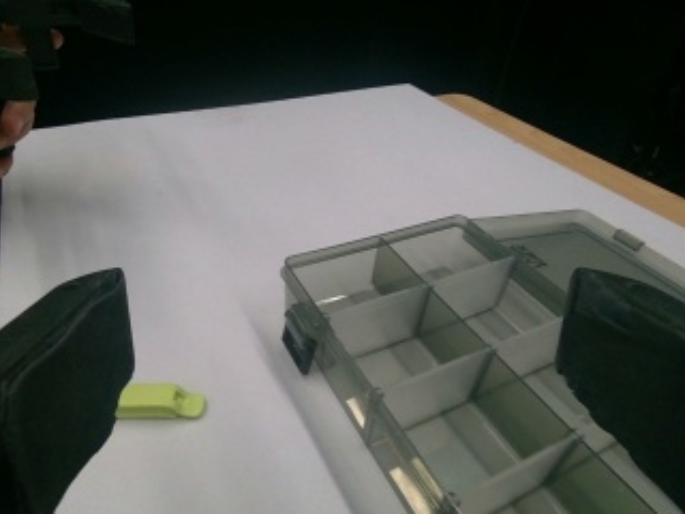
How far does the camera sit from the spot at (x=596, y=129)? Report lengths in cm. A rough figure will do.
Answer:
Roughly 144cm.
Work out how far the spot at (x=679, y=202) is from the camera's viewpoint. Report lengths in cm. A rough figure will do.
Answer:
Roughly 48cm.
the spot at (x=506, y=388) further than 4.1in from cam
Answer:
Yes.
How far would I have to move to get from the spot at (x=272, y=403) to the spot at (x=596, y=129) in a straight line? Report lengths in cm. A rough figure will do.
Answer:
Roughly 151cm.
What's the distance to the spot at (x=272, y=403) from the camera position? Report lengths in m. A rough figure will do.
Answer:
Roughly 0.23m.
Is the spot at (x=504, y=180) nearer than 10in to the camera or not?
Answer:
No.
